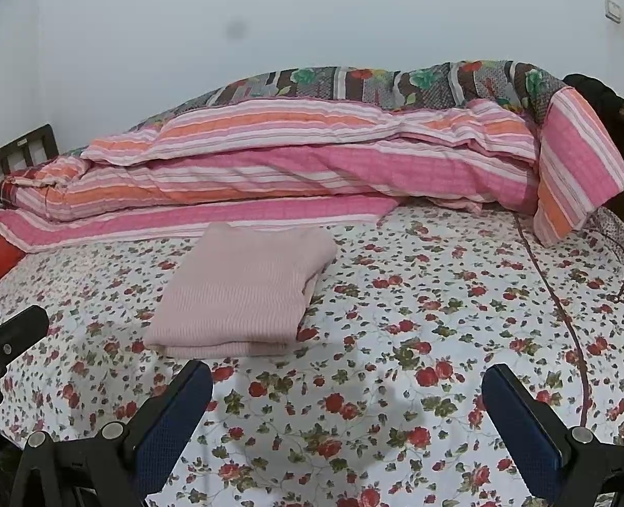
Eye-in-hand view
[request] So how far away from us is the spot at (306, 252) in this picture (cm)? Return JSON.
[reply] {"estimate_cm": 41.9}
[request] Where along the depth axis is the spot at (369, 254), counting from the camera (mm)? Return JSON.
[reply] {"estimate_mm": 484}
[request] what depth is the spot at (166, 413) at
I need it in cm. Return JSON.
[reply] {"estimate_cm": 7.9}
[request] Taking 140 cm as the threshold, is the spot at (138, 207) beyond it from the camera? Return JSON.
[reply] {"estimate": false}
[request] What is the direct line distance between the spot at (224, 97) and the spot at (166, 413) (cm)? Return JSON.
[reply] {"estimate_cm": 75.2}
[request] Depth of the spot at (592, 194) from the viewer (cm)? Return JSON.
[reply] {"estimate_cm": 35.6}
